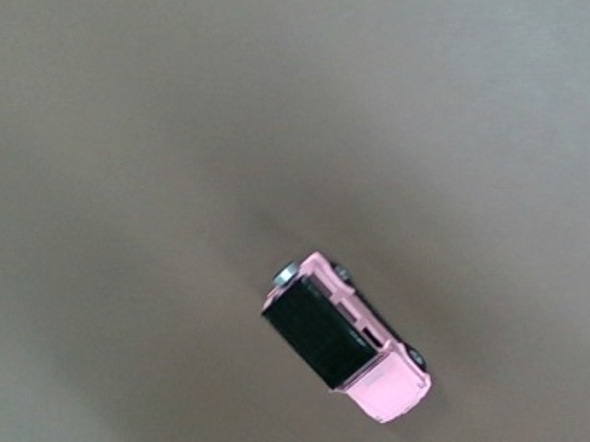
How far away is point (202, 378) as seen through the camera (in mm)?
512

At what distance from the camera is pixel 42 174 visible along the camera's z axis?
1.700 feet

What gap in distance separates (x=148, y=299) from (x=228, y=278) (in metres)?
0.065

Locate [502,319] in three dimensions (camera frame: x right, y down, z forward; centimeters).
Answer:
(14.3, 6.8, 44.7)

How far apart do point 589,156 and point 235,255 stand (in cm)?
25.1

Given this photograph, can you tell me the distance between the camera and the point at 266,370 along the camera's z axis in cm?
49.8

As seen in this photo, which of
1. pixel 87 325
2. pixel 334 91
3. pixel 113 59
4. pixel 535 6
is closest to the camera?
pixel 535 6

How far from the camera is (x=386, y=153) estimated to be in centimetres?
45.2

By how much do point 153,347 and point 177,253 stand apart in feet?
0.252

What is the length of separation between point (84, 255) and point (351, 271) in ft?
0.660

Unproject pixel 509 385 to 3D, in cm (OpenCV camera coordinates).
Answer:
(15.1, 11.6, 45.2)

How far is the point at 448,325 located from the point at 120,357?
0.251m

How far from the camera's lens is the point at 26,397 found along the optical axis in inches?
21.76

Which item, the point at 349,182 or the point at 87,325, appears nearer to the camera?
the point at 349,182

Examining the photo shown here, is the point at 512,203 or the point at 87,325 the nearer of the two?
the point at 512,203

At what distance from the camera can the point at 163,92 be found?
485 mm

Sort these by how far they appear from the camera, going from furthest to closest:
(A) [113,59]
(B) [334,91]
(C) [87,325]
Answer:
(C) [87,325]
(A) [113,59]
(B) [334,91]

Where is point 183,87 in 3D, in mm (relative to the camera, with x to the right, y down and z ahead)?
(-74, -90, 481)

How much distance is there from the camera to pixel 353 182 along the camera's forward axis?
1.511 ft

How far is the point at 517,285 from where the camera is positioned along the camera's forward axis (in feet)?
1.447

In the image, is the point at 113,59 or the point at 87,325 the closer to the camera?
the point at 113,59

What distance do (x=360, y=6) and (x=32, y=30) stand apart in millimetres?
231

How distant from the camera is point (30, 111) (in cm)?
51.3
